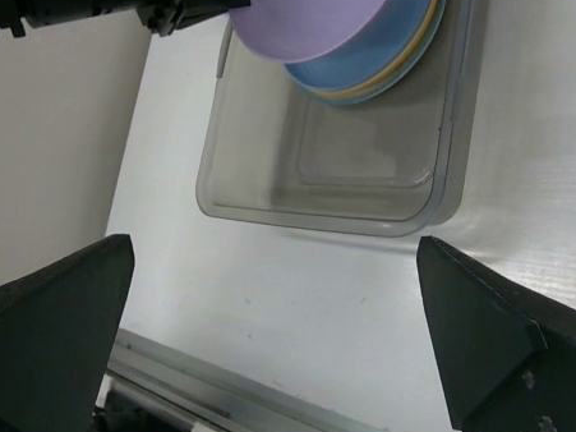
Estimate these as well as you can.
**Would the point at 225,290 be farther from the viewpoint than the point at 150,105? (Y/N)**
N

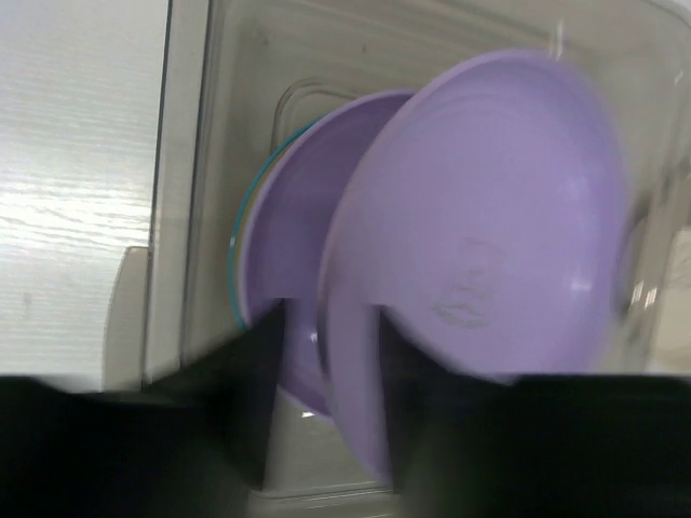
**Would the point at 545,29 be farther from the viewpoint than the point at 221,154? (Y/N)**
Y

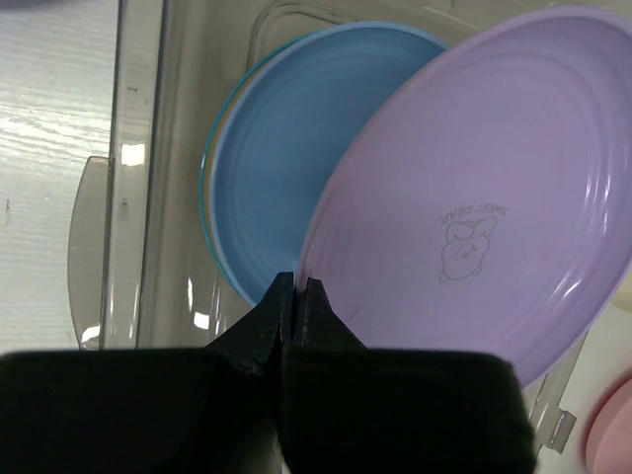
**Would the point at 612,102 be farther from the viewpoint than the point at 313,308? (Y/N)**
Y

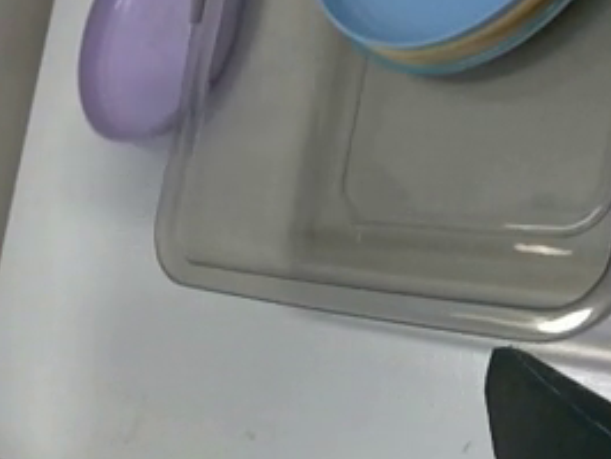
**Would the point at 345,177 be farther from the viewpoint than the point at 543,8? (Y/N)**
Y

